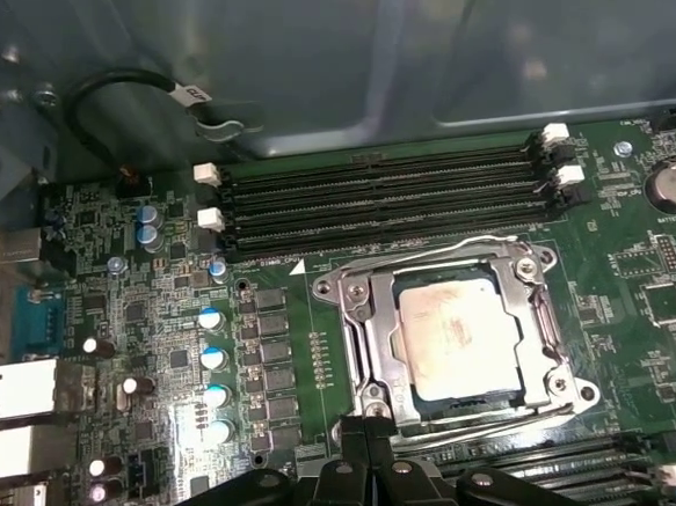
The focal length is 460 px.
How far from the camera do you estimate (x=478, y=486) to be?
0.106 m

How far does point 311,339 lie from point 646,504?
132mm

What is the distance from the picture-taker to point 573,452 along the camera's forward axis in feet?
0.547

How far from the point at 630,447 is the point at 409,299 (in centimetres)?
9.5

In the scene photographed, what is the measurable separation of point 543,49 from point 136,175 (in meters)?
0.167

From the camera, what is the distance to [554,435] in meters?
0.169

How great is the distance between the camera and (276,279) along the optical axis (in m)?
0.187

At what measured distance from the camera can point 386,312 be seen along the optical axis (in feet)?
0.580

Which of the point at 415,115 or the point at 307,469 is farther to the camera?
the point at 415,115

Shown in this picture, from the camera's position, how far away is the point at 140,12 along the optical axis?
5.22 inches

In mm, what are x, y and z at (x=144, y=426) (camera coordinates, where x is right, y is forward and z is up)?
(-71, 166, -64)

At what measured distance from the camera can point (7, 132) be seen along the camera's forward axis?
0.448 ft

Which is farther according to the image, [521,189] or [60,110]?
[521,189]

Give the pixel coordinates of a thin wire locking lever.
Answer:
(431, 251)

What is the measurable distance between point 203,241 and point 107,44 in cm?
7.0

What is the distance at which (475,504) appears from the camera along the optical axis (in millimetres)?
105

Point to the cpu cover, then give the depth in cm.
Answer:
[368, 328], 17.6 cm

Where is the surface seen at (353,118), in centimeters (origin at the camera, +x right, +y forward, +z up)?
(0.6, 19.5, 5.6)

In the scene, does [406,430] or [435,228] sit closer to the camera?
[406,430]
